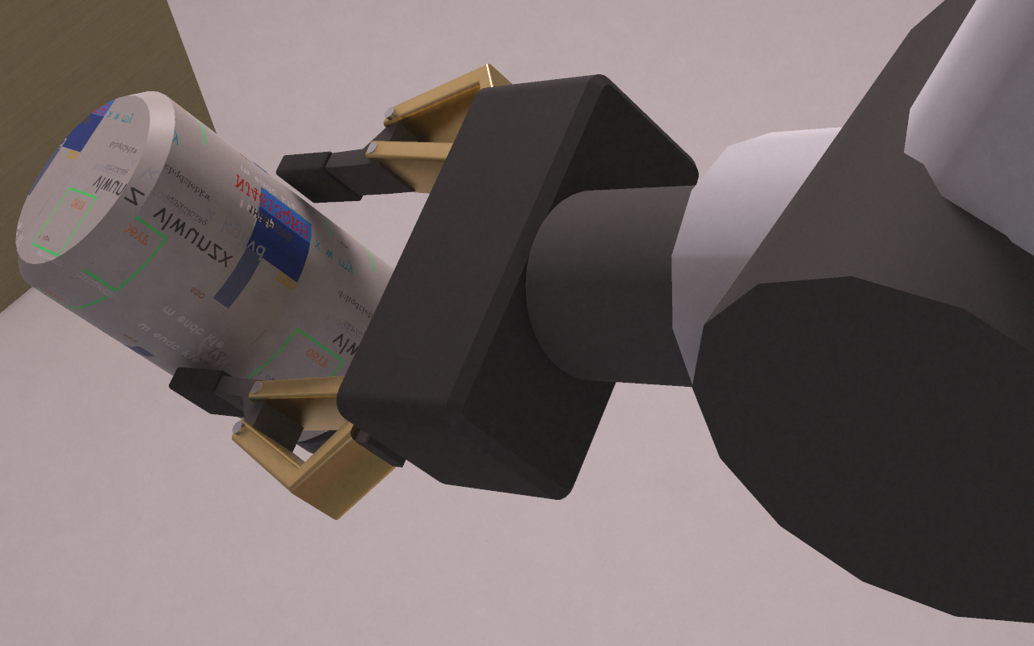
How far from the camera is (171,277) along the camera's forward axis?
59.9cm

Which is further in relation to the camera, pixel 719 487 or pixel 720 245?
pixel 719 487

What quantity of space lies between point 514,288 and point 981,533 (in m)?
0.162

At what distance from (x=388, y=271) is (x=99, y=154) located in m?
0.121

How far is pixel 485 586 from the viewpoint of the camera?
210.9 centimetres

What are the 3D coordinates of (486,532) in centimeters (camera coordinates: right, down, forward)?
(-3.8, 26.1, 216.8)

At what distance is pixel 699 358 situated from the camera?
39.8 cm

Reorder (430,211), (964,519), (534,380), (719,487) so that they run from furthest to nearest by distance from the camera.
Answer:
(719,487) > (430,211) > (534,380) > (964,519)

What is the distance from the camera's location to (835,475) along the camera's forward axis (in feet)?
1.312

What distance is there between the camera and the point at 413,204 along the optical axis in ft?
8.653

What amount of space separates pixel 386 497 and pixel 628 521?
1.050 ft

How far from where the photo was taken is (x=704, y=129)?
104.15 inches

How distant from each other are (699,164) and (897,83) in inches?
86.60

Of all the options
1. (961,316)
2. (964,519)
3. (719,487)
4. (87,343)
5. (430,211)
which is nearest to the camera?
(961,316)

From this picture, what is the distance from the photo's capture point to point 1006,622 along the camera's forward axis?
195.1 centimetres

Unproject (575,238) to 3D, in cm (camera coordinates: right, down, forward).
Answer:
(1.6, -2.4, 48.4)

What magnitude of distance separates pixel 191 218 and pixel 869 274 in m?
0.308

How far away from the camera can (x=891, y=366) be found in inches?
14.30

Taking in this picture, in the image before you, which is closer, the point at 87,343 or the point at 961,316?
the point at 961,316

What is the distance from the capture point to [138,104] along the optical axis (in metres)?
0.614

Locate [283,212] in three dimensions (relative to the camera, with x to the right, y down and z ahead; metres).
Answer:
(-0.085, -0.040, 0.629)

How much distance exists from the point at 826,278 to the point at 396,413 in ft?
0.587
